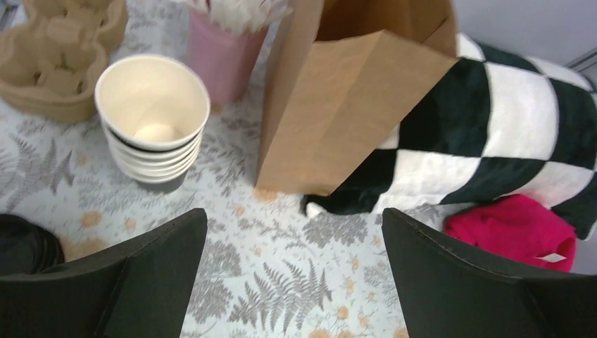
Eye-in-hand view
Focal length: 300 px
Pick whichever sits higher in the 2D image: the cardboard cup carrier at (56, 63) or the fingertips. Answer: The cardboard cup carrier at (56, 63).
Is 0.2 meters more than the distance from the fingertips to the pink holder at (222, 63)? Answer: No.
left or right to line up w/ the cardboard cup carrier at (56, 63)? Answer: Left.
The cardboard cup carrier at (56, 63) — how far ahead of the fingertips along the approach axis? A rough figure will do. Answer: 0.27 meters.
